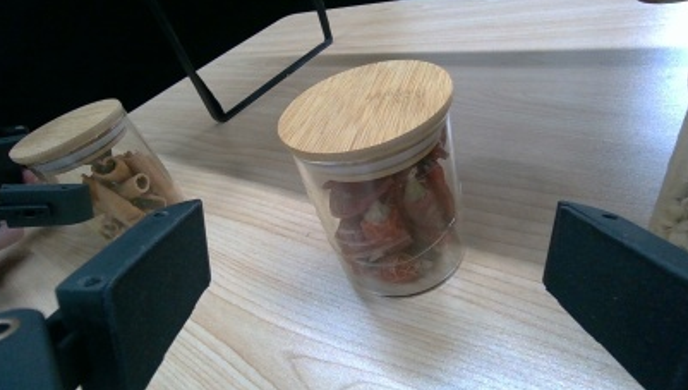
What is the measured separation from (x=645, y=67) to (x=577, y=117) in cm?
7.1

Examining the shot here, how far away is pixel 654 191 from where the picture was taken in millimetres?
166

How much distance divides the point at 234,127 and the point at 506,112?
233mm

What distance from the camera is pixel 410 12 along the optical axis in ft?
1.533

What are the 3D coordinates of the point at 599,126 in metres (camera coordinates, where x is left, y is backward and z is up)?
(-0.144, -0.210, 0.039)

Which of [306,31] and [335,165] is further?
[306,31]

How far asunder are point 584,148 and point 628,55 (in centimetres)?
11.4

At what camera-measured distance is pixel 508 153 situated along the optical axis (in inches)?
8.37

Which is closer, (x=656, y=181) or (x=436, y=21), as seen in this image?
(x=656, y=181)

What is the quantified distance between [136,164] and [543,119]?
253 mm

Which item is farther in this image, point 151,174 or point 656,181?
point 151,174

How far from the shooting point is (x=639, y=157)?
184mm

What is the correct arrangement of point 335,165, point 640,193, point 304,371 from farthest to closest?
point 640,193 > point 304,371 > point 335,165

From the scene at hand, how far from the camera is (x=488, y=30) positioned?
0.359m

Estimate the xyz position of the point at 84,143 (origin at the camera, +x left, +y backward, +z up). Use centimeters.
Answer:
(14.2, -20.3, 2.8)

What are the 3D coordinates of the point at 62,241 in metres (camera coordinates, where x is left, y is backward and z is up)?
(0.213, -0.280, -0.035)

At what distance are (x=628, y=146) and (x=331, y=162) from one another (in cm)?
17.0

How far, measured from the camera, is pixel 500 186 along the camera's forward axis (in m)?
0.195

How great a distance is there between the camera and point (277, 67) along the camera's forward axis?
44.2 centimetres

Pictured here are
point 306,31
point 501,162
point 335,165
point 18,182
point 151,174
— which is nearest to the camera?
point 335,165

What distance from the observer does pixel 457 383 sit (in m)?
0.128

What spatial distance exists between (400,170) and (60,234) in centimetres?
29.5

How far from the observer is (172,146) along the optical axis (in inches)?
13.95
